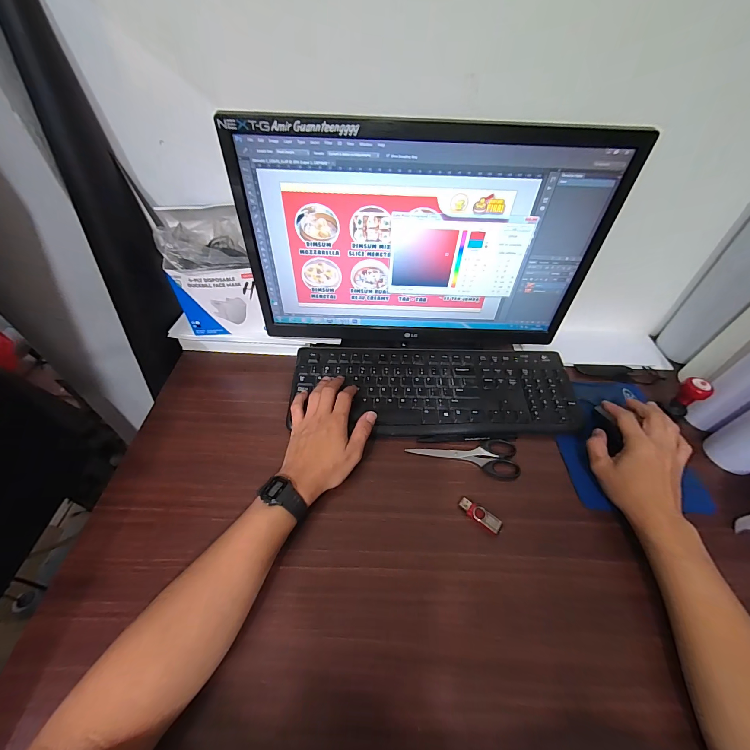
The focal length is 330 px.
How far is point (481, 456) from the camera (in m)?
0.458
